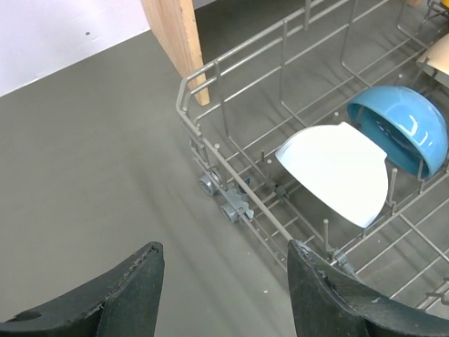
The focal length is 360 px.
Which way is the bowl seen at (395,117) from the fingertips, left or right, and how far? I need it in centimeters. right 16.1
How far past the fingertips, in the pointing direction, is the dish rack seen at (432,252)? I need it in centimeters. Just the number. 14.0
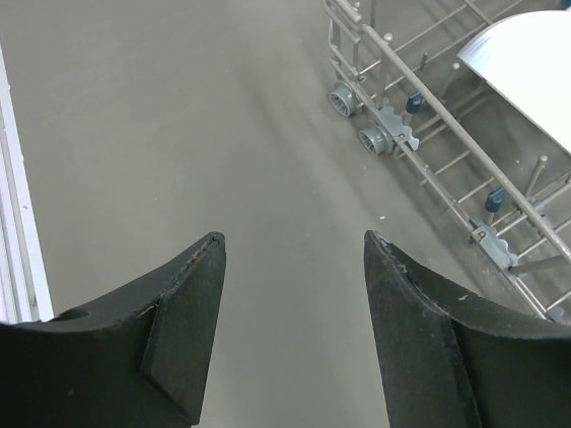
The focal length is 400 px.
Which way is the dish rack seen at (403,7) from the fingertips, left or right, and how far? I need it in centimeters. right 11.2
How far past the fingertips, in the pointing direction, is the dish rack seen at (403,7)? I need it in centimeters. Just the number. 32.4
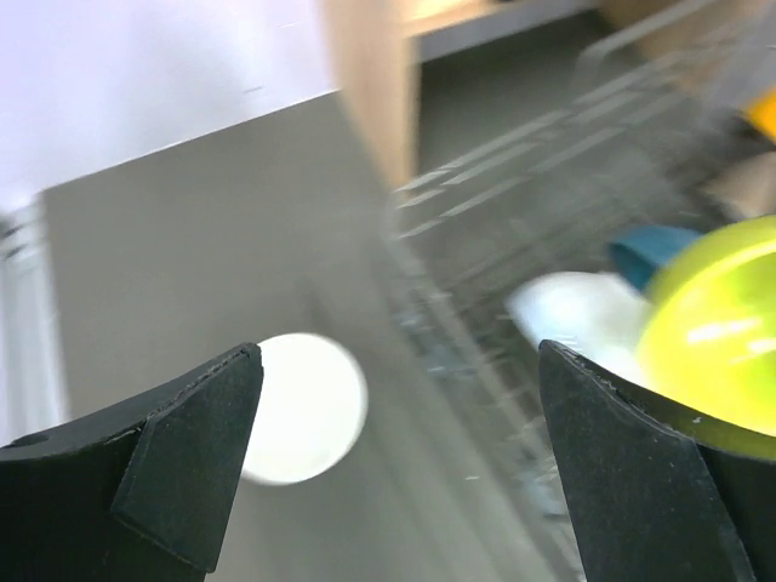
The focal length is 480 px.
Which way is the lime green bowl seen at (707,344) from the fingertips, left or right, and how far? I need it in centimeters. right 13.6
How far past the fingertips, in the pointing direction, is the lime green bowl seen at (707,344)? I need it in centimeters. Just the number. 3.4
